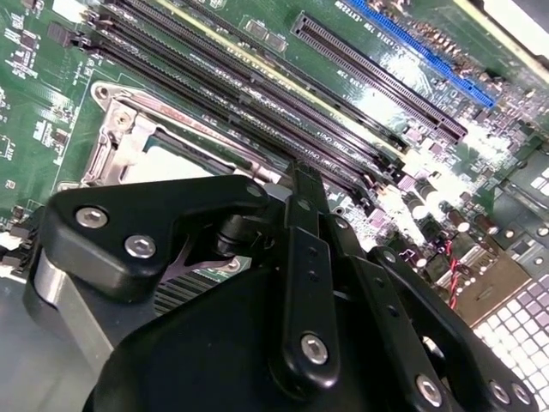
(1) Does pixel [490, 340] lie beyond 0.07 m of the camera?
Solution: yes
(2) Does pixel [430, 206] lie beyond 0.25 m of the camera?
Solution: no
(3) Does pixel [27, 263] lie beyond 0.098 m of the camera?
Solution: yes
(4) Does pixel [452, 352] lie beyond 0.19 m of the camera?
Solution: no
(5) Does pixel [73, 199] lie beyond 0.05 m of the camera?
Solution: yes
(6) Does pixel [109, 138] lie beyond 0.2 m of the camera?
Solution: no
